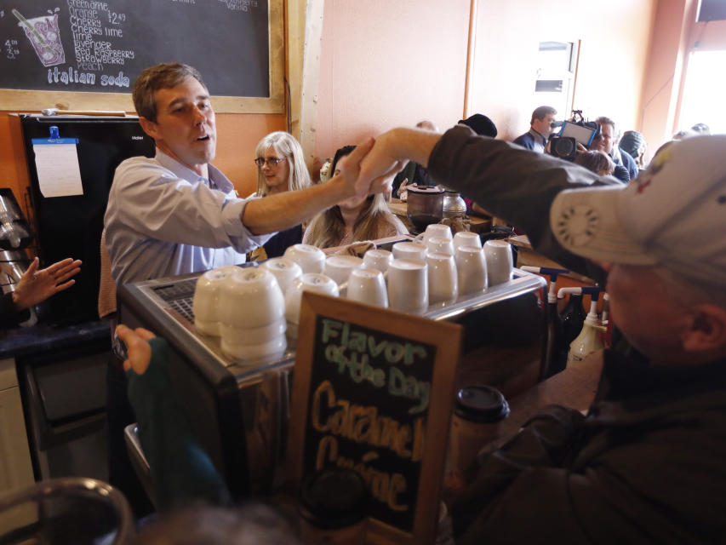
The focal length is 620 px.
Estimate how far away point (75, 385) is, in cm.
214.1
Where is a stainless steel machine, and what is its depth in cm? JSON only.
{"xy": [265, 388], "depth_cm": 97.3}
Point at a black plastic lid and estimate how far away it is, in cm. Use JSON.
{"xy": [334, 498], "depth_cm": 81.0}
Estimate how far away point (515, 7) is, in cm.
502.7
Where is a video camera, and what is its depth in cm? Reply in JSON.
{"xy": [572, 136], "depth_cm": 443.5}
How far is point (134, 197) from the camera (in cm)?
145.7
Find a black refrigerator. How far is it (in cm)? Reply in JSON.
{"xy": [82, 209], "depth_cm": 227.9}
